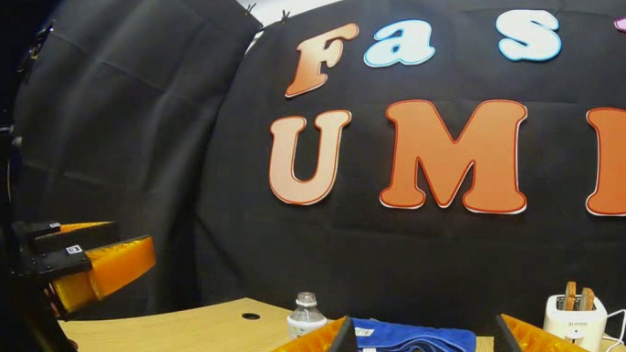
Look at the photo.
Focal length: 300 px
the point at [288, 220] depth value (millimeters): 862
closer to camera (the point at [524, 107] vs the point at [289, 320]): point at [289, 320]
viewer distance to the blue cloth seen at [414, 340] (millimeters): 505
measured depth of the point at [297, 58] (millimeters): 1058
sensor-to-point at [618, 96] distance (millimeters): 380
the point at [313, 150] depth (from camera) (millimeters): 857
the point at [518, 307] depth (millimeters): 476
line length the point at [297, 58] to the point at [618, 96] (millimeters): 1073
